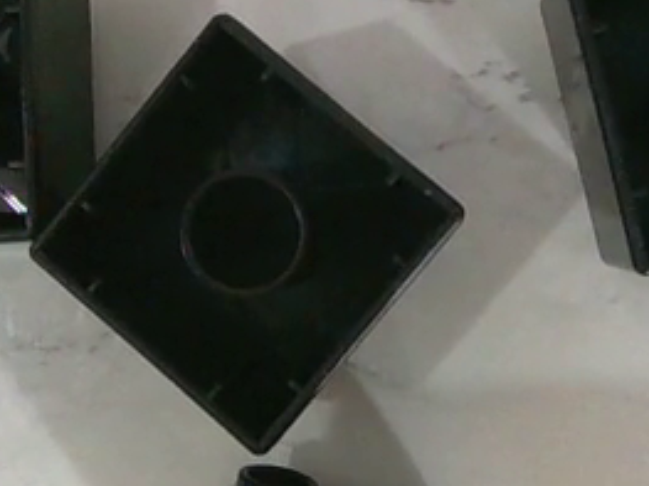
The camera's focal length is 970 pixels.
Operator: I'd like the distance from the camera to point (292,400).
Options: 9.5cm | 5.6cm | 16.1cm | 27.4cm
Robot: 9.5cm
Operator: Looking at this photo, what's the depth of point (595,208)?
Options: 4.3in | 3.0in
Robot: 4.3in
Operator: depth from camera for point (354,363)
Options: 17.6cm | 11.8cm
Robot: 11.8cm
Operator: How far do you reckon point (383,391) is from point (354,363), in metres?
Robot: 0.005m
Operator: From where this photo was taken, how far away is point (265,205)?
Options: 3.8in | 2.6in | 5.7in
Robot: 3.8in
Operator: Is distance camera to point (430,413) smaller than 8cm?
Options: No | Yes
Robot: No
